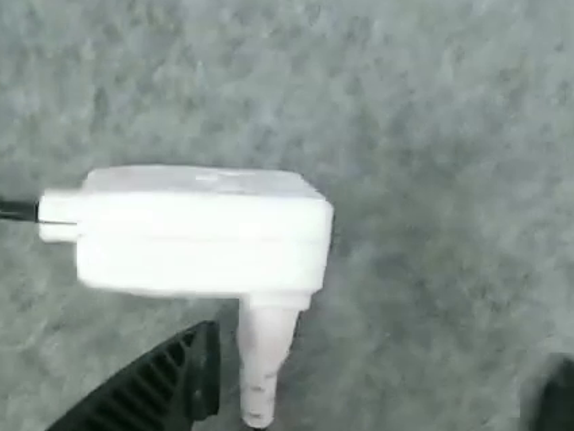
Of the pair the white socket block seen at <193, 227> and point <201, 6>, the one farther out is point <201, 6>.
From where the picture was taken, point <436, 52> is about 0.16 m away.
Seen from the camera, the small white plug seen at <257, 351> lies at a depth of 0.14 m.
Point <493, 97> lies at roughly 0.17 m from the camera.
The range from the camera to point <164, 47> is 0.14 m.
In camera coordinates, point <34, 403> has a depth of 0.14 m.
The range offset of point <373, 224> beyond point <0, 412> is 0.03 m.
